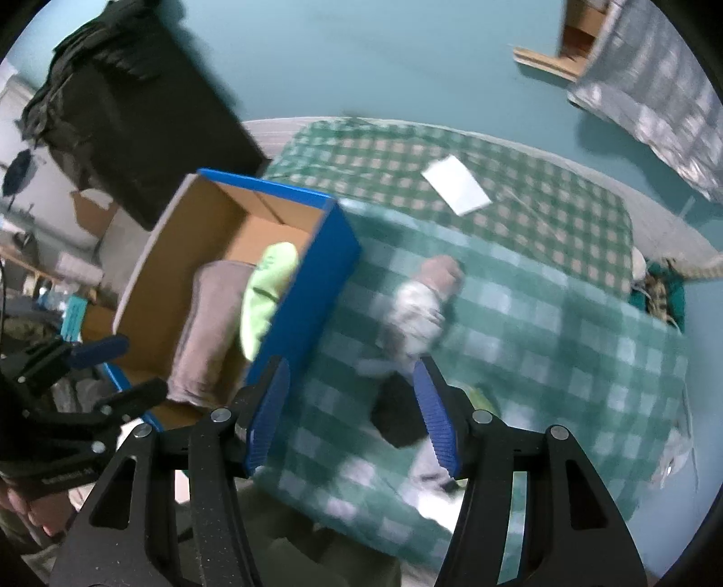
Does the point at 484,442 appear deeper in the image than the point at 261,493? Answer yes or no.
no
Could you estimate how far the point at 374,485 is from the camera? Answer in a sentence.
I'd say 0.251 meters.
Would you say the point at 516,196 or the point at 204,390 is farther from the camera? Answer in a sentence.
I think the point at 516,196.
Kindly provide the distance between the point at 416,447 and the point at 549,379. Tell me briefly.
Approximately 0.164 meters.
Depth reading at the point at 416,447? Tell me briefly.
Roughly 0.255 meters.
